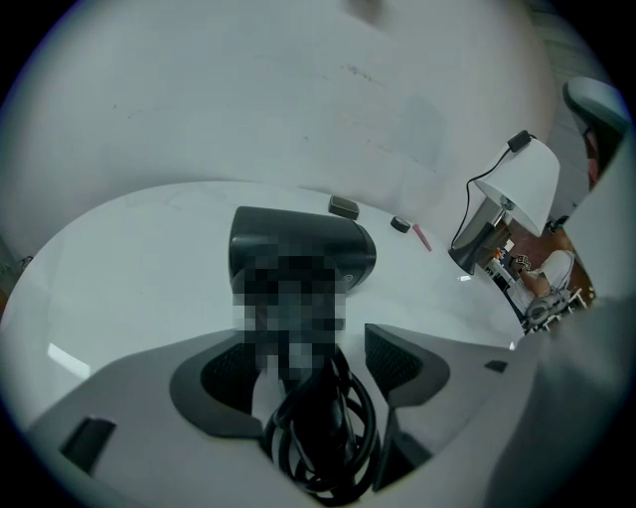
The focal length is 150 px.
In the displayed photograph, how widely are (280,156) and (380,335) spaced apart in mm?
376

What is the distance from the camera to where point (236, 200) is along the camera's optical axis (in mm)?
253

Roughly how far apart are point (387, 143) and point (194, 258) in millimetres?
480

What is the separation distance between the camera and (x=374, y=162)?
356 mm

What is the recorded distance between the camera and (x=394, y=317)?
15.9cm

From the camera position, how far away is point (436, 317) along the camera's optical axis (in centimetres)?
17.4

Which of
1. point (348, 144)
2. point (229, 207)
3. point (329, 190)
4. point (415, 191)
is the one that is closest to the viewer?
point (229, 207)

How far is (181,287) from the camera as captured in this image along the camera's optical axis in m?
0.119

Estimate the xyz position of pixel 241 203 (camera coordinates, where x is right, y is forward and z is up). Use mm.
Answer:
(-140, 250, 92)

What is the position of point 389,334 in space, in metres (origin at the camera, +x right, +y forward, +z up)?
(0.047, 0.087, -0.054)

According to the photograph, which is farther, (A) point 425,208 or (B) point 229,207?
(A) point 425,208

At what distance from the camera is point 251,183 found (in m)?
0.325

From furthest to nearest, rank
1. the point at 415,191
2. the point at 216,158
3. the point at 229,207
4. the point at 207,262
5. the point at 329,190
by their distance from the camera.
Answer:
the point at 415,191 > the point at 329,190 > the point at 216,158 > the point at 229,207 > the point at 207,262

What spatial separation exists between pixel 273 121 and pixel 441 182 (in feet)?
1.902

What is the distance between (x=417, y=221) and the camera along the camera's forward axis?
52.8 centimetres

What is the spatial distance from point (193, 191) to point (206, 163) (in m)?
0.088

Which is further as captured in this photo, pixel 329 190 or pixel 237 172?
pixel 329 190

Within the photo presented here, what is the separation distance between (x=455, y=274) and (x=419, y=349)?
346 millimetres

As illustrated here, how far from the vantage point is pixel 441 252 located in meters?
0.337

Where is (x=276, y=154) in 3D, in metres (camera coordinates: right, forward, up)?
(-0.095, 0.299, 0.229)

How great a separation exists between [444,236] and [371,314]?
76.8 centimetres

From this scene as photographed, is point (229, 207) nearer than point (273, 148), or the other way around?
point (229, 207)

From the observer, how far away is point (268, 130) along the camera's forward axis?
0.854 feet
